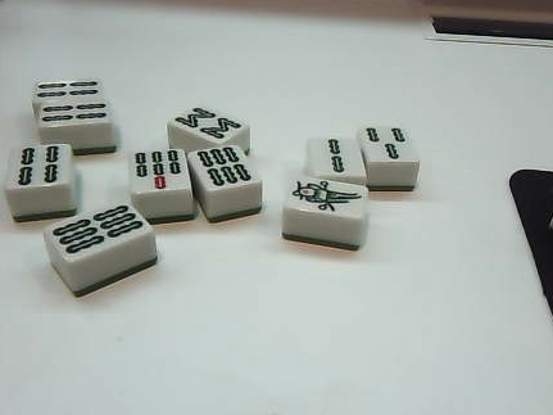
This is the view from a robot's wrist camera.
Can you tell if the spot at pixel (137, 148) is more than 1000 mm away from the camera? Nope
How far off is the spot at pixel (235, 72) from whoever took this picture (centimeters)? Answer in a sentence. Along the camera's viewing axis, the spot at pixel (235, 72) is 49.8 cm out.
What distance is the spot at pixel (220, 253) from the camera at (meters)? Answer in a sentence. The spot at pixel (220, 253) lies at roughly 0.308 m from the camera.
